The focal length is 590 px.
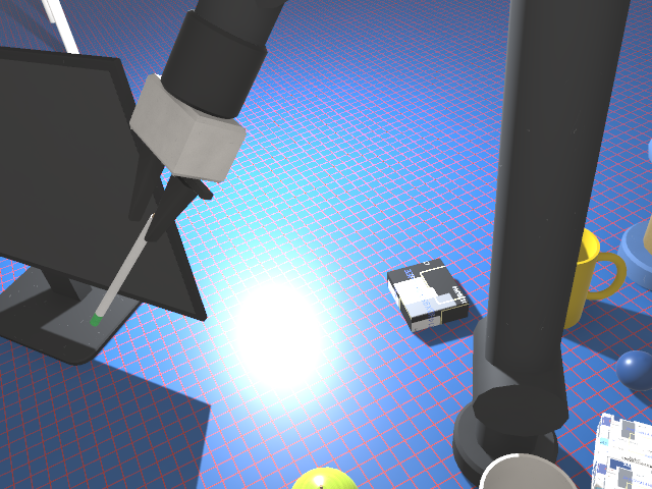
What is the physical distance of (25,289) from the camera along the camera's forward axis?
2.833 ft

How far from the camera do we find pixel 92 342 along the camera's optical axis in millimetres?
774

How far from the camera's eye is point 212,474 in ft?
2.076

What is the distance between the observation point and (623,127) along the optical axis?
3.421ft

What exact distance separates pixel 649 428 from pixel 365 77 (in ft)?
2.926

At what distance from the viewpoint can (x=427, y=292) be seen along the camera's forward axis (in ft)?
2.502

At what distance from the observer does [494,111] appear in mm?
1124

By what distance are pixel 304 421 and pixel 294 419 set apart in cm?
1.1

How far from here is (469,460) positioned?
0.588 meters

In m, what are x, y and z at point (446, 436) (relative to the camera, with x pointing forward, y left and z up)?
(0.645, -0.128, -0.205)

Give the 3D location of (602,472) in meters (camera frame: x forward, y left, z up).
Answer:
(0.575, -0.257, -0.213)

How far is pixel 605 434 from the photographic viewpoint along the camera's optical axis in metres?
0.602

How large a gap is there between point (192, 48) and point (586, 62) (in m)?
0.255

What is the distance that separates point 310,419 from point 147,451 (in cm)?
18.8

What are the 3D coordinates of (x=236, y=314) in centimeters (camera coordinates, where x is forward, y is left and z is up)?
(80.3, 12.2, -9.5)

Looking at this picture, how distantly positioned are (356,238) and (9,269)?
0.553 metres

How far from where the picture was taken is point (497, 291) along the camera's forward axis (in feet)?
1.481
